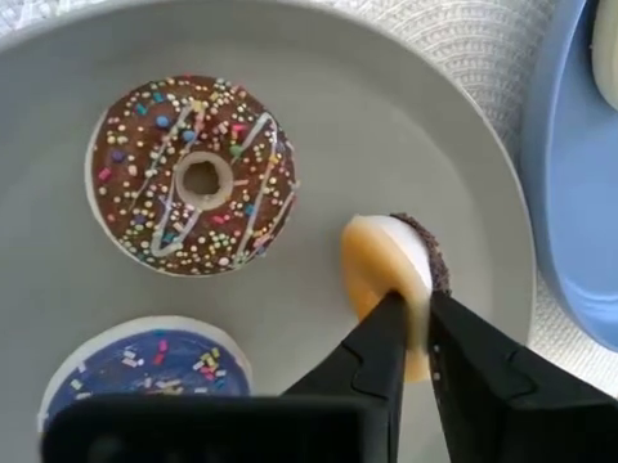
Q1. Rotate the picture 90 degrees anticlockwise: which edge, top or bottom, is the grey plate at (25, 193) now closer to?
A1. bottom

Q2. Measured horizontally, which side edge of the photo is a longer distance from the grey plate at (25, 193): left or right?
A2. right

